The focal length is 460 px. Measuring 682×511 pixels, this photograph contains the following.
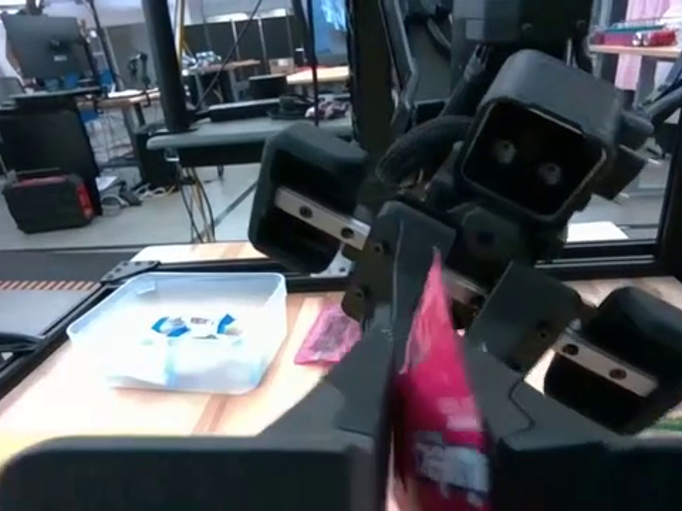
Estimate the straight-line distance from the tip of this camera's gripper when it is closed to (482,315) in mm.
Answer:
57

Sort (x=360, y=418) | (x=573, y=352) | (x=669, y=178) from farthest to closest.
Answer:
(x=669, y=178)
(x=573, y=352)
(x=360, y=418)

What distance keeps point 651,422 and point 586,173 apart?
0.101m

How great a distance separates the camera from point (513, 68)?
16.0 centimetres

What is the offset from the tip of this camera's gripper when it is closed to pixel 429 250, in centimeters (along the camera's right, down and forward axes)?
(1.5, -2.2, 5.3)

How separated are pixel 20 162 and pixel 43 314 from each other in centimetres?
194.6

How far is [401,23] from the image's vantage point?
0.313 m

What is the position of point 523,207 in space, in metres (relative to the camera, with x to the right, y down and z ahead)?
(0.069, -0.018, 0.170)

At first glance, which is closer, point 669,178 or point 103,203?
point 669,178

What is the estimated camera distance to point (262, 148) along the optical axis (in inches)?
36.12

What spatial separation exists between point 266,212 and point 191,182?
35.73 inches

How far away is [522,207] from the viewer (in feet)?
0.557

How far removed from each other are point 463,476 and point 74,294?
300.6 cm

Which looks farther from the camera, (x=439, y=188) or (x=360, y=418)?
(x=439, y=188)

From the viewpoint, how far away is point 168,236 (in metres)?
3.388

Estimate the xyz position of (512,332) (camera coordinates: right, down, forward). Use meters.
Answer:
(0.059, 0.026, 0.154)

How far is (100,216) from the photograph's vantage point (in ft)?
12.988

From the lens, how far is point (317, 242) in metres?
0.213

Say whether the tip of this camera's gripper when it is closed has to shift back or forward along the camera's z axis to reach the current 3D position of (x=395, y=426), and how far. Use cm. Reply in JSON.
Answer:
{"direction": "back", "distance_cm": 2.9}

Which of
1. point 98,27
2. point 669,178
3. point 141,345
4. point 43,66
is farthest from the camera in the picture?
point 98,27

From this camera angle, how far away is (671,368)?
6.23 inches

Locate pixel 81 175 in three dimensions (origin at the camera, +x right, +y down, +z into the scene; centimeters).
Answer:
(-211.8, -65.7, 387.6)

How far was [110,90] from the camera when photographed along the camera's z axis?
4.404m

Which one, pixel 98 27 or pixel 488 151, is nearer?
pixel 488 151

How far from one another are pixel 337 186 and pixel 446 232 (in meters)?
0.049

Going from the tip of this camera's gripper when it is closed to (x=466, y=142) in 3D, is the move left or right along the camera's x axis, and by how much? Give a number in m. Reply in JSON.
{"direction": "right", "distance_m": 0.030}

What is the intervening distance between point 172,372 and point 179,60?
723 mm
